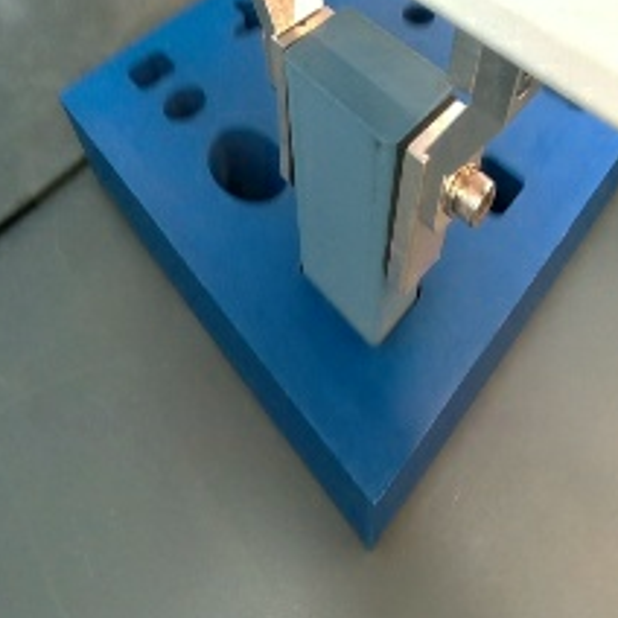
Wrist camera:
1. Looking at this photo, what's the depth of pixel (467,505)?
About 18.5 cm
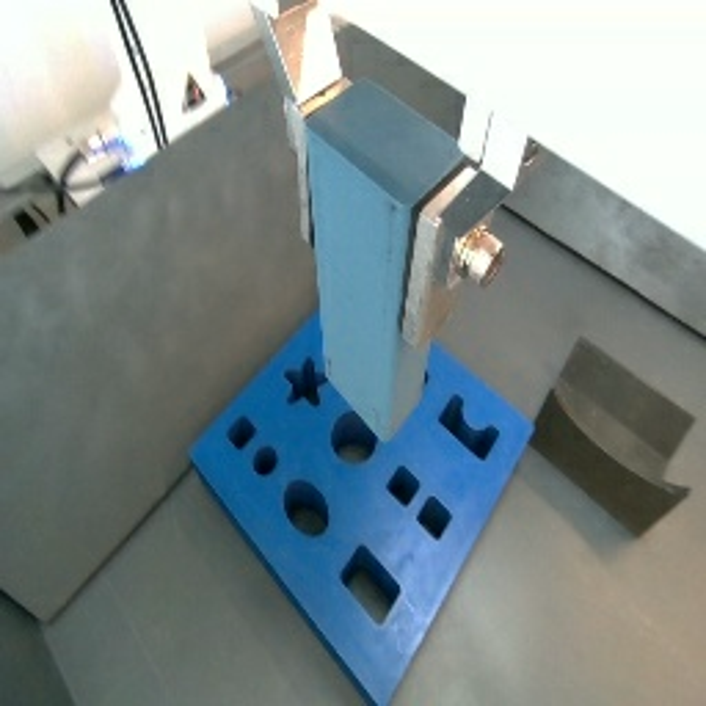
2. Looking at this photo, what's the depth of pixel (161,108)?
About 55.6 cm
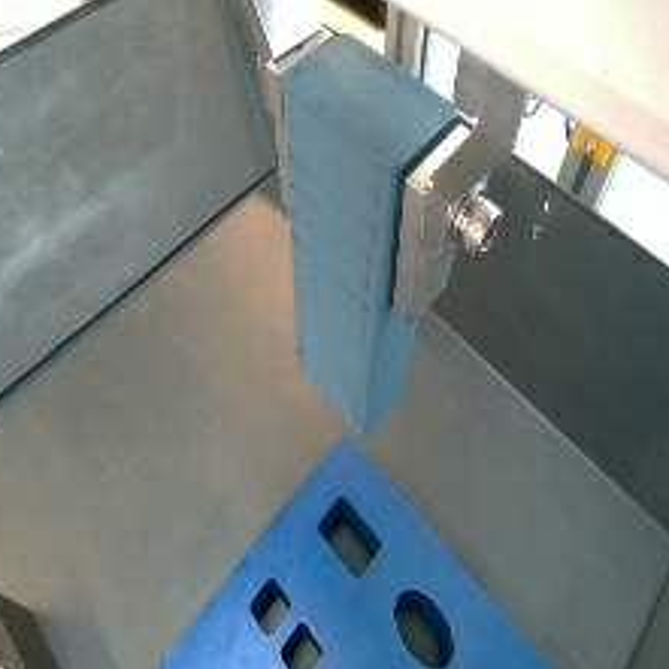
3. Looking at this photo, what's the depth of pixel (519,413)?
About 45.1 cm
